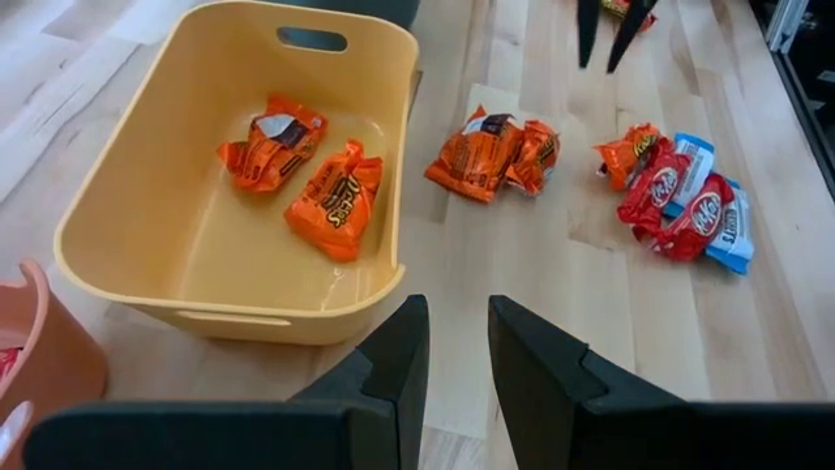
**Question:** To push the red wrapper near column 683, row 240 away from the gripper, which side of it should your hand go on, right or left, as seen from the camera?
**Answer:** Left.

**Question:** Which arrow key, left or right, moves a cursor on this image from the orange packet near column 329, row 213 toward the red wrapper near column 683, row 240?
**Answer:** Right.

